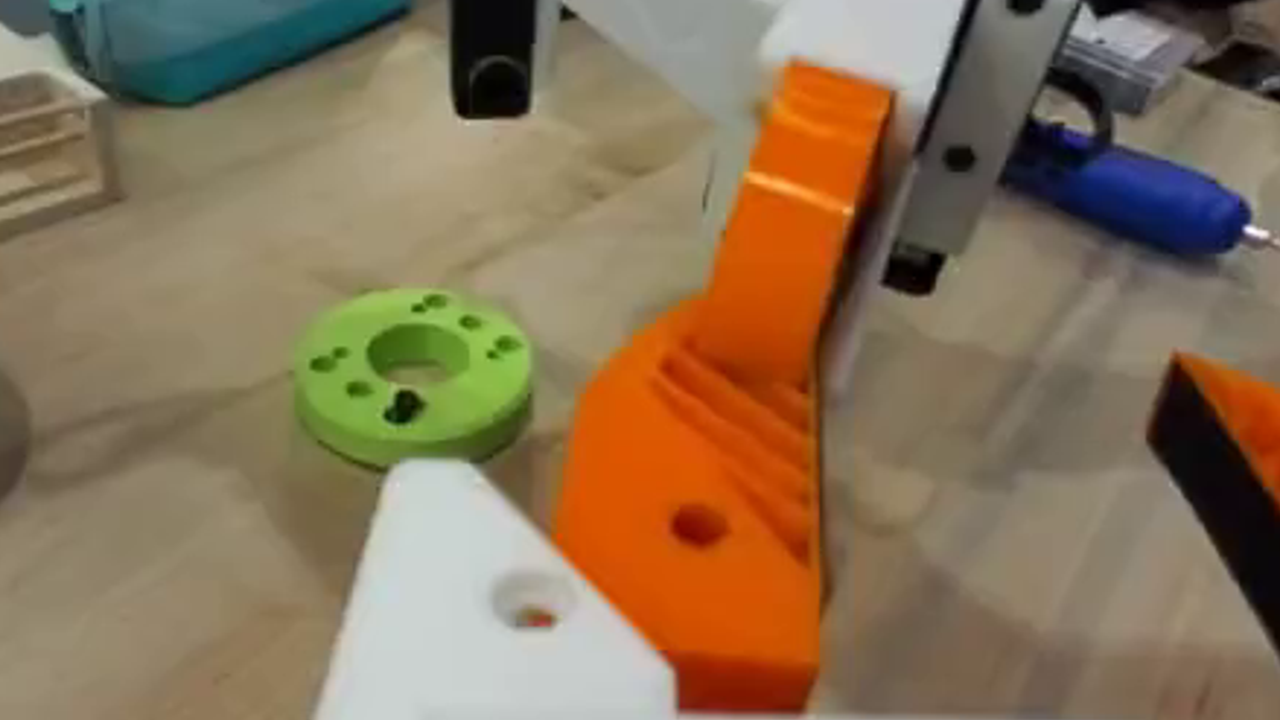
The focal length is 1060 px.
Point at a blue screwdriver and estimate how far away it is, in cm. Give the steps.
Pixel: (1156, 202)
Edges: (1134, 237), (1162, 160)
Apparent span = √((1162 - 1134)² + (237 - 160)²) = 82 px
Real span ≈ 4.5 cm
Distance = focal length × real span / apparent span = 1060 × 4.5 / 82 = 58.2 cm
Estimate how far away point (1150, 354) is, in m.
0.526
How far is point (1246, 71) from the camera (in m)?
1.393
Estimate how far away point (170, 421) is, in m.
0.381
